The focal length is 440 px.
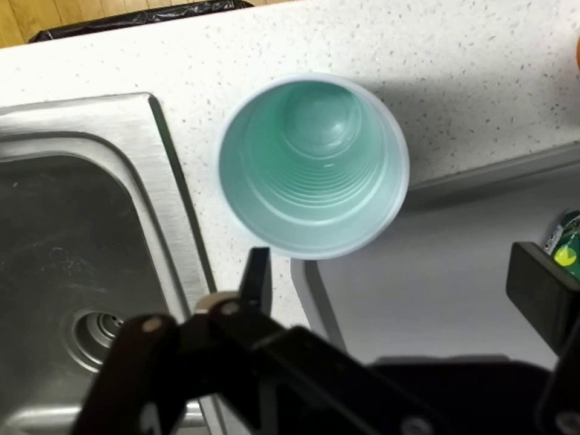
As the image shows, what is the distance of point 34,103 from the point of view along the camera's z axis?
1.092ft

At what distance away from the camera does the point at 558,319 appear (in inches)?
4.97

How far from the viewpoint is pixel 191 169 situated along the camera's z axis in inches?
13.52

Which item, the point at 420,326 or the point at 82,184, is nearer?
the point at 420,326

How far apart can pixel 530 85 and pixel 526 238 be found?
0.116m

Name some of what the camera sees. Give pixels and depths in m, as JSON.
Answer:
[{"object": "tray", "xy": [431, 290], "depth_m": 0.363}, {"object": "empty cup", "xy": [315, 176], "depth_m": 0.307}]

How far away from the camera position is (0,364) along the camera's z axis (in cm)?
58.6

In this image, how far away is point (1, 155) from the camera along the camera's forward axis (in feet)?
1.163

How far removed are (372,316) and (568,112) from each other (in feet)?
0.703

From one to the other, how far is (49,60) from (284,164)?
0.595 feet

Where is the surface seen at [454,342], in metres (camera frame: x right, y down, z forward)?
(0.144, 0.109, 0.382)

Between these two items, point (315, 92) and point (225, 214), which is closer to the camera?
point (315, 92)

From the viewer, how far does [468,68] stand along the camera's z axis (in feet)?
0.951

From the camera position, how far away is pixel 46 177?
0.425 metres

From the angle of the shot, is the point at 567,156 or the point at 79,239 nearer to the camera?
the point at 567,156

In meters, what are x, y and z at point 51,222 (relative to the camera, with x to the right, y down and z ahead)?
(-0.241, 0.005, 0.459)

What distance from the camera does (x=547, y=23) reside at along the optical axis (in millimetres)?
273

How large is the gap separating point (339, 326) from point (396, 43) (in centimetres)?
23.4
